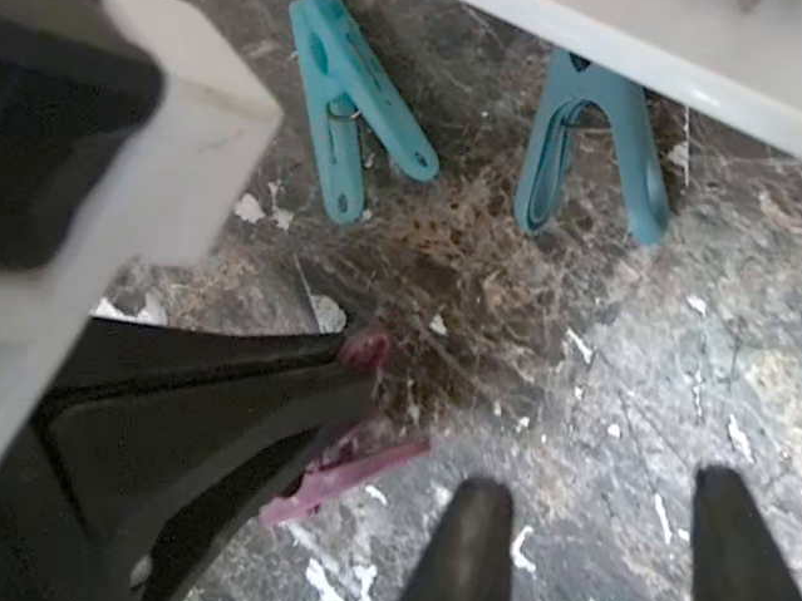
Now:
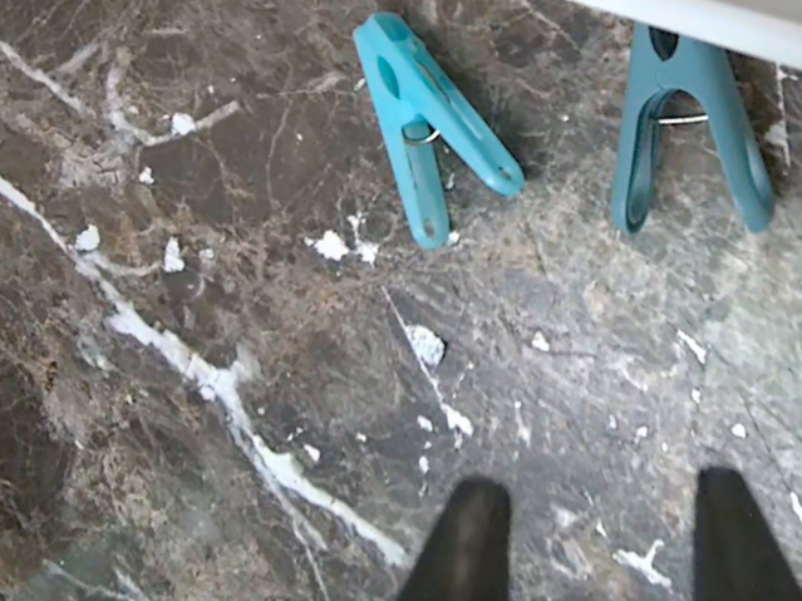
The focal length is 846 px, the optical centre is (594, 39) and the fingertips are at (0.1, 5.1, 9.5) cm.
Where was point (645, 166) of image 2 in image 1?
[553, 170]
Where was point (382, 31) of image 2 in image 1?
[317, 9]
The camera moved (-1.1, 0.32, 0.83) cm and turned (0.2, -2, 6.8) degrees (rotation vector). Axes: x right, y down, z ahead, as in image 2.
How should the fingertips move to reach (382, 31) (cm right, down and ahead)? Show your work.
Same point in image 1: (317, 9)
Lens distortion: small
Without the rotation = (317, 9) rotated by (-0.2, 2, -6.8) degrees = (348, 43)
Shift in x = 348 − 382 = -34 px
Pixels from centre = 348 − 594 = -246 px
Depth = (focal length × move right − pixels from centre × move ahead) ÷ shift = (846 × (-1.1) − (-246) × 0.83) ÷ (-34) = (-930.6 − (-204.18)) ÷ (-34) = -726.42 ÷ (-34) = 21.4 cm
Right of the camera = (x − centre x) × depth ÷ focal length = (382 − 594) × 21.4 ÷ 846 = -5.4 cm
Down from the camera = (y − centre y) × depth ÷ focal length = (31 − 39) × 21.4 ÷ 846 = -0.2 cm
Offset = (right, down, depth) − fingertips = (-5.4, -0.2, 21.4) − (0.1, 5.1, 9.5) = (-5.5, -5.3, 11.9) cm
Between the fingers? no
